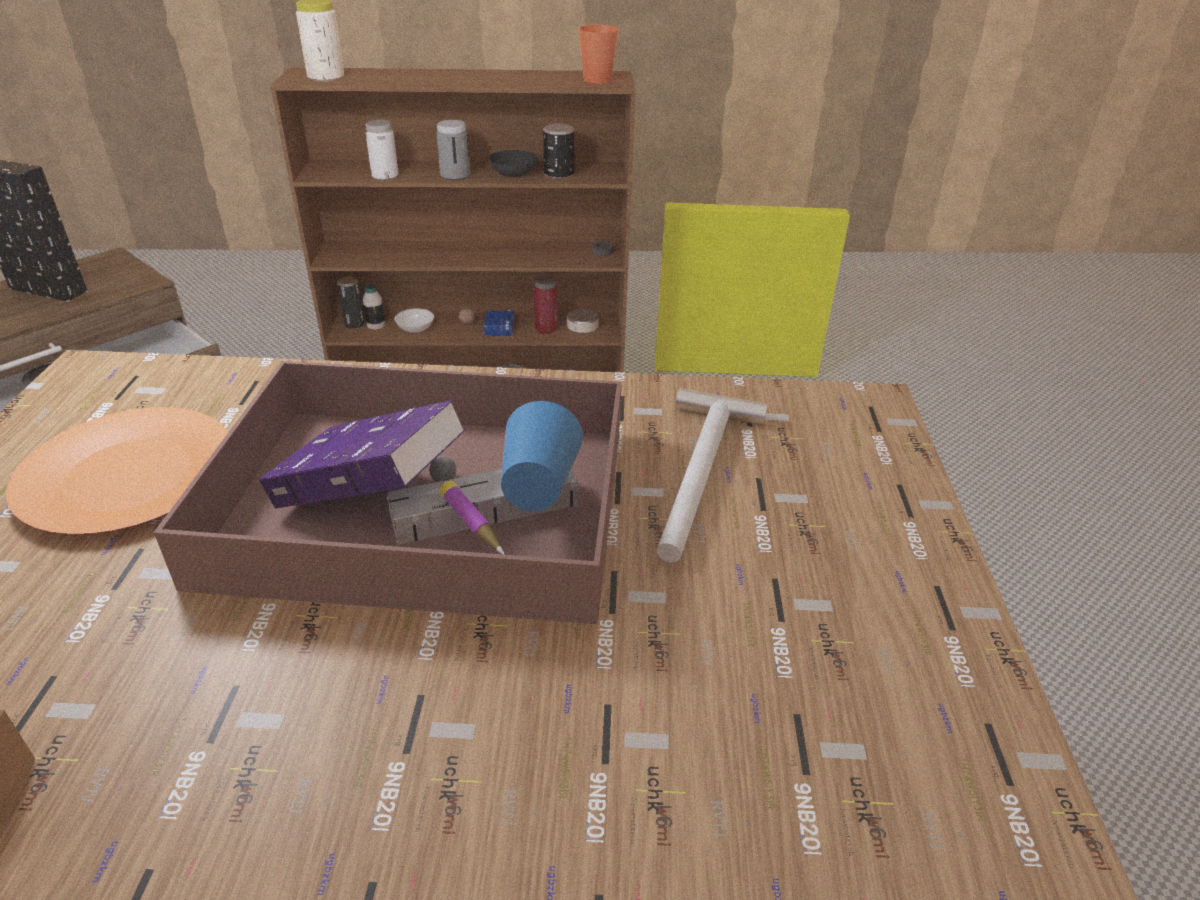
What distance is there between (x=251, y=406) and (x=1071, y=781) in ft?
2.78

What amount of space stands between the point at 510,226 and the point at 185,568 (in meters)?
1.63

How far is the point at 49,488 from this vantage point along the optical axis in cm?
91.6

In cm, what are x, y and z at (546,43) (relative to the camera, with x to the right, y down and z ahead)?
(-17.8, -135.1, 285.1)

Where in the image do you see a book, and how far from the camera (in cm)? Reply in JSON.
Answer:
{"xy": [364, 456], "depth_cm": 81.5}

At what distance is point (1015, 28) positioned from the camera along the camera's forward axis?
2.88 meters

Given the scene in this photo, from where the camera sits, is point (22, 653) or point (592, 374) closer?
point (22, 653)

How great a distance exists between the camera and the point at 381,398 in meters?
1.02

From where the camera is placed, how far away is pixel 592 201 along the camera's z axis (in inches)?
87.44

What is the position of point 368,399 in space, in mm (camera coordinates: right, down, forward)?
(-276, -60, 1023)

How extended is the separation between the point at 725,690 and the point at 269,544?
42.0 centimetres

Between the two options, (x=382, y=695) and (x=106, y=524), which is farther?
(x=106, y=524)

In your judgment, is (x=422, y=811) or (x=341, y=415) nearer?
(x=422, y=811)

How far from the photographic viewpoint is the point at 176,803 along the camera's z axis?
640mm

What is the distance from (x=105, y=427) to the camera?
99.9 centimetres

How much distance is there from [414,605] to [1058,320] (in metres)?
2.80

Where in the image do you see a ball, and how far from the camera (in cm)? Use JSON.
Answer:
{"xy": [442, 469], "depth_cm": 92.5}

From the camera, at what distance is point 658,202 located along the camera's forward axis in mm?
3191

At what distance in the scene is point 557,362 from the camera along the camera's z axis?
2.51m
